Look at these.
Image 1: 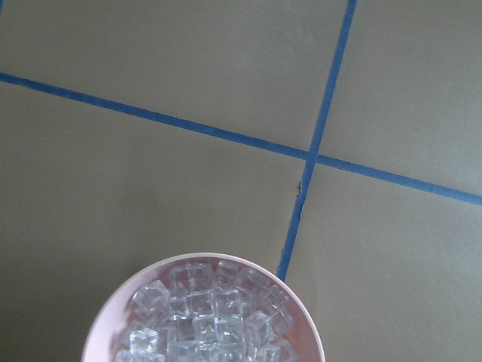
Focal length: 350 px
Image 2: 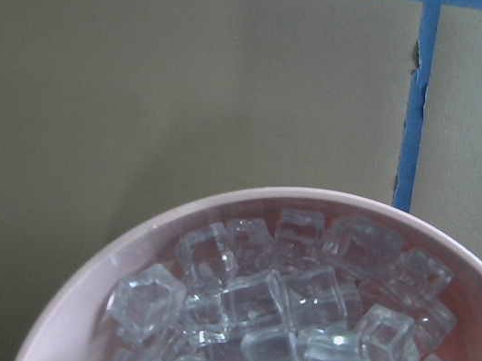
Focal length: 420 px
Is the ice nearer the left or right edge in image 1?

Left

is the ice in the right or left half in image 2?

Left

